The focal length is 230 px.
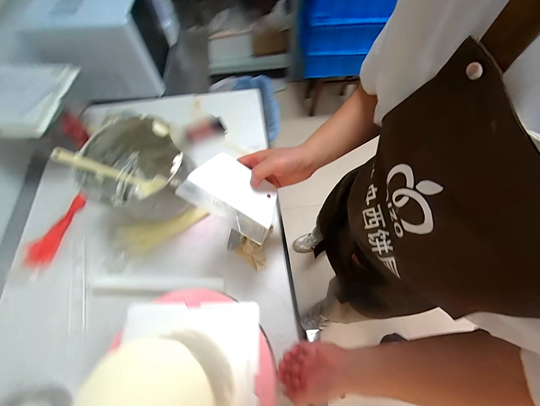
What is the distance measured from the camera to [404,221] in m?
0.295

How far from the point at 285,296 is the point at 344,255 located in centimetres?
17.3

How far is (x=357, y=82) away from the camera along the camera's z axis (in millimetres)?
1610

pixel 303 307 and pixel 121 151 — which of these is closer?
pixel 121 151

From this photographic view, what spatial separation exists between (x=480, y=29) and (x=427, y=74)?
54mm

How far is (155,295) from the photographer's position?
52.7cm

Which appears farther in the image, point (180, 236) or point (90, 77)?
point (90, 77)

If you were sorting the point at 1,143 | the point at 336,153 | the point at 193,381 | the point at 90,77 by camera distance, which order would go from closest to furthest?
1. the point at 193,381
2. the point at 336,153
3. the point at 1,143
4. the point at 90,77

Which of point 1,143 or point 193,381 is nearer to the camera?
point 193,381

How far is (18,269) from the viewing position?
553 mm

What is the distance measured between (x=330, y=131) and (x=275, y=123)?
0.877 m

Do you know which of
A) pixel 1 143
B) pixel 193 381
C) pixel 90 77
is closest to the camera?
pixel 193 381

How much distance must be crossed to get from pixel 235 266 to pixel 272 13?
1.705 meters

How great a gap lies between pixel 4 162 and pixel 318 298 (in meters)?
1.417

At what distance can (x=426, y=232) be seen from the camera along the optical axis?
0.889 feet

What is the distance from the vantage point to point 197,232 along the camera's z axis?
0.596 metres

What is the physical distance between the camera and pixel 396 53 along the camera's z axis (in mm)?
264

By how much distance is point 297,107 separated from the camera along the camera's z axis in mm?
2045

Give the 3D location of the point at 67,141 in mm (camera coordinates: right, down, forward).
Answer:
(-587, -178, 657)

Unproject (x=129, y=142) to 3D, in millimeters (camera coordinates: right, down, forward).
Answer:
(-344, -147, 555)

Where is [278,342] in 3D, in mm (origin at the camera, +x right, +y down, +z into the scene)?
(19, 317, 517)

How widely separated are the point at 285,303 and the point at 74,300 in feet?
1.640

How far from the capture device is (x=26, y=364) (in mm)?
485
